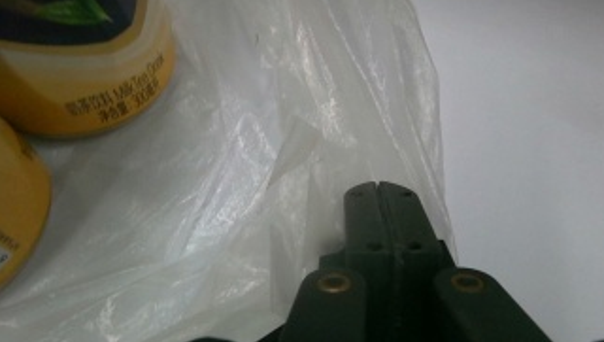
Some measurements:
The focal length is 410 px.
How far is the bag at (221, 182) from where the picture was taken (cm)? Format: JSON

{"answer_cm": 11.6}

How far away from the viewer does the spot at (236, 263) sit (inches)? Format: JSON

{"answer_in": 3.8}

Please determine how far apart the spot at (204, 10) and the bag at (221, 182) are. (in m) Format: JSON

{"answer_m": 0.084}

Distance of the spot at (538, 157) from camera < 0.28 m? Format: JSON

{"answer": true}

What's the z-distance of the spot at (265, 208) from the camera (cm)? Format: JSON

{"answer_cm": 10.9}

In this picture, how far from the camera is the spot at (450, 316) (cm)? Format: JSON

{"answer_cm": 6.2}

